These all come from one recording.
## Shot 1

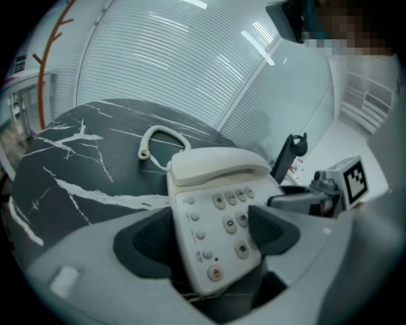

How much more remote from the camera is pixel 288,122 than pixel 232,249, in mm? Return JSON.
{"answer_mm": 724}

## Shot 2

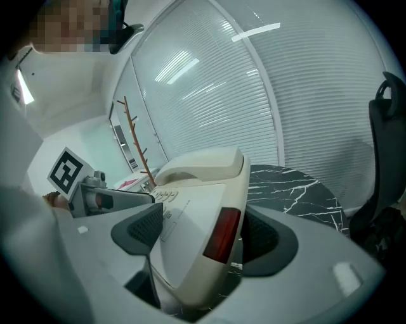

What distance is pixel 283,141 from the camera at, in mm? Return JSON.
{"answer_mm": 447}

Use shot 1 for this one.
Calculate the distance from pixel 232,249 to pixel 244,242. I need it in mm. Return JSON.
{"answer_mm": 14}

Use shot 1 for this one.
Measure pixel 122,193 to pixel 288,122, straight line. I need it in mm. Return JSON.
{"answer_mm": 1307}

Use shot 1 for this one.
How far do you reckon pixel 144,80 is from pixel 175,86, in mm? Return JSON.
{"answer_mm": 187}

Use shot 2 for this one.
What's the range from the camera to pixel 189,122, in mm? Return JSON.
{"answer_mm": 751}

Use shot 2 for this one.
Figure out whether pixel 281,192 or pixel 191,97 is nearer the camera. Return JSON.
{"answer": "pixel 281,192"}

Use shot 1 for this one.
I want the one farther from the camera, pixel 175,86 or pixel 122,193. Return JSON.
{"answer": "pixel 175,86"}

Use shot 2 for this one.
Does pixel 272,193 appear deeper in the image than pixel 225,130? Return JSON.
{"answer": false}

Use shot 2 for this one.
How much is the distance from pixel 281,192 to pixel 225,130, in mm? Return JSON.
{"answer_mm": 489}

